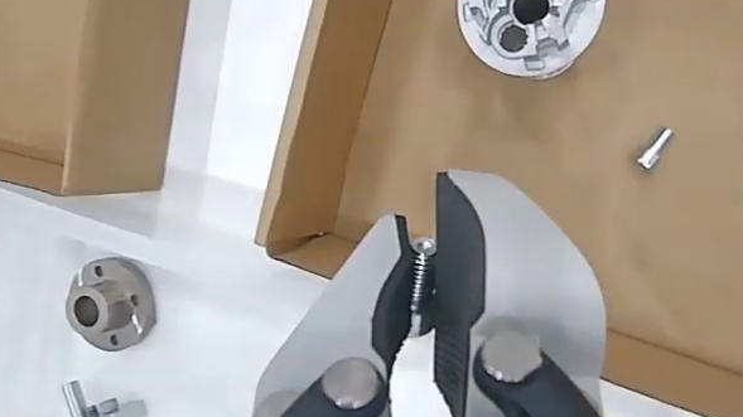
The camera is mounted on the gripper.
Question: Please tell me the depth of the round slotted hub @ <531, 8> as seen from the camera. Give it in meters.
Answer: about 0.250 m

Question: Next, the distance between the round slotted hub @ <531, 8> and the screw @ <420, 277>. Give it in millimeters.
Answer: about 165 mm

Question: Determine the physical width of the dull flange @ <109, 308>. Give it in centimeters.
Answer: about 5.0 cm

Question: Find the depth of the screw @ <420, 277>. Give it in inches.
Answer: about 4.6 in

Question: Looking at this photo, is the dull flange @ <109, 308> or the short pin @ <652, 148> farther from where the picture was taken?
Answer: the dull flange

